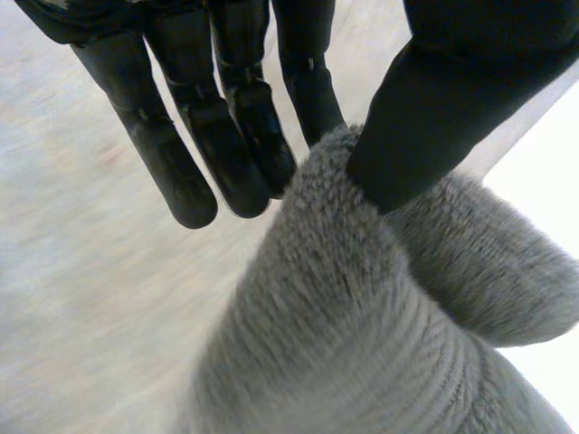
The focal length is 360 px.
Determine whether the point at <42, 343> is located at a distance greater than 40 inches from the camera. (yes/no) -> No
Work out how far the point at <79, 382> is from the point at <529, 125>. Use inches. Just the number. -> 34.9
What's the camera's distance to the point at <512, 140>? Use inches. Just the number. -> 27.1
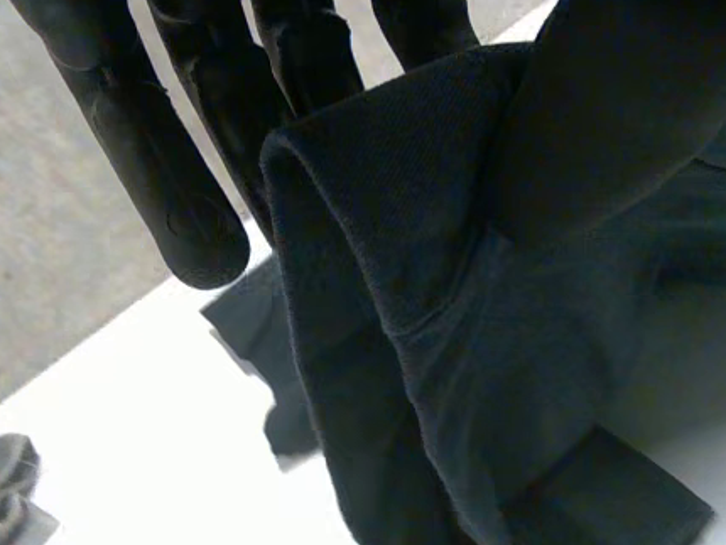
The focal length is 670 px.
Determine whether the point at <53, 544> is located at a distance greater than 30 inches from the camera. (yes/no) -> No
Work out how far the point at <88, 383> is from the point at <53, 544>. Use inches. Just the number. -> 7.9
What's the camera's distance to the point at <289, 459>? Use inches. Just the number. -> 14.7
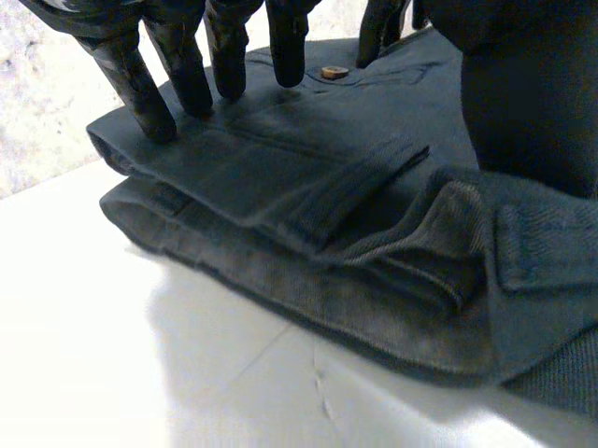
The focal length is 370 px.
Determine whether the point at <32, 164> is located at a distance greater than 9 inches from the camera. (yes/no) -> Yes
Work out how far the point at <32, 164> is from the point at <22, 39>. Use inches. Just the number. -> 6.3
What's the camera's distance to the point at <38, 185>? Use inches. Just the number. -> 18.8
